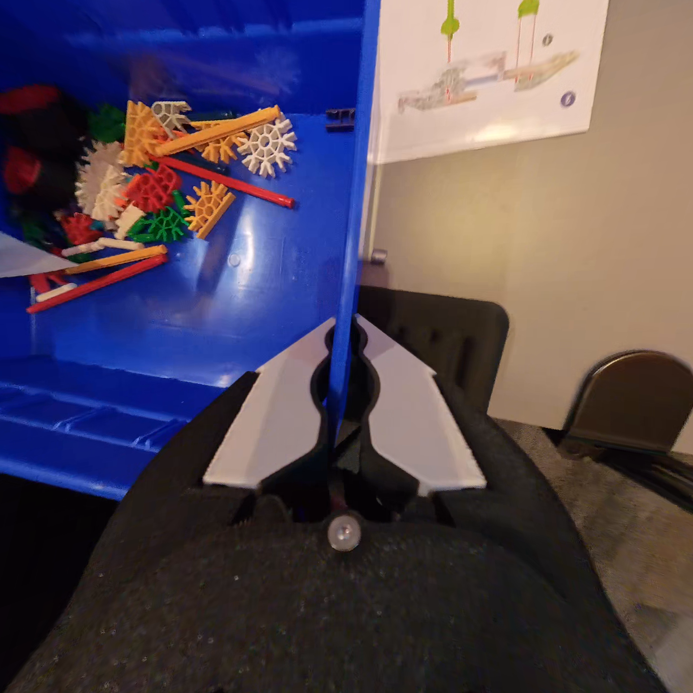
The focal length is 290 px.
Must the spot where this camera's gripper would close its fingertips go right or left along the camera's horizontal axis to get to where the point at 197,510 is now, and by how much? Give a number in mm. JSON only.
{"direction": "left", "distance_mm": 30}

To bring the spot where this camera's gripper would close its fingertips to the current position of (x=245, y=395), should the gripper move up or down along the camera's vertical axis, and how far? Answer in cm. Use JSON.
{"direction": "down", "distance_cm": 2.9}

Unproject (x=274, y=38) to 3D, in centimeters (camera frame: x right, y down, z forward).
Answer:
(-3.2, -13.7, 12.9)

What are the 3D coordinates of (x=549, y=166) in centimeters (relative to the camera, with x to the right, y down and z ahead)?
(11.3, -10.0, 16.2)

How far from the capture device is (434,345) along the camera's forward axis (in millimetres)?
190

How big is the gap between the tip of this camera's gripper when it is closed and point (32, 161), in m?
0.225

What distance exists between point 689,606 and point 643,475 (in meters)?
1.613

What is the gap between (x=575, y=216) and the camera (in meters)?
0.166

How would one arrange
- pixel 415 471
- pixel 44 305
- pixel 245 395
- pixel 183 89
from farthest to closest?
pixel 44 305 > pixel 183 89 > pixel 245 395 > pixel 415 471

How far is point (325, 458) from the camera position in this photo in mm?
76

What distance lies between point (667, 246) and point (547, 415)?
11.8 centimetres

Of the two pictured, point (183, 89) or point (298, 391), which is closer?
point (298, 391)

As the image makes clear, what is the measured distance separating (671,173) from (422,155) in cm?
12.9

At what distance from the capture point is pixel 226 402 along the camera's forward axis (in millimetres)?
83

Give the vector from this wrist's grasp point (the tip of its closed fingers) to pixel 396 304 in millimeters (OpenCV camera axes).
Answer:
(32, -13, 39)

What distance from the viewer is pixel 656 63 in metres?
0.141

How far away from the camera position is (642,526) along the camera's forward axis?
1.031 m

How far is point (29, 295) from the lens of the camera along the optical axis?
222 mm

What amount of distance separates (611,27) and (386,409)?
0.216 m

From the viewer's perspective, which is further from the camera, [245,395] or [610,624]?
[245,395]

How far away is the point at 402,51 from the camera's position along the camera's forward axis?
159mm

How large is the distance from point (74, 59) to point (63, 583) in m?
0.329

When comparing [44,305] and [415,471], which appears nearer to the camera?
[415,471]

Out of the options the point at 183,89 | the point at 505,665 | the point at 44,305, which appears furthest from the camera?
the point at 44,305

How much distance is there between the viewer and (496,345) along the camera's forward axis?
18.5cm

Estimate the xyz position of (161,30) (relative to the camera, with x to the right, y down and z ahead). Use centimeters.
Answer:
(-8.4, -14.3, 13.2)

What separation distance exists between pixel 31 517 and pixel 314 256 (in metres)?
0.267
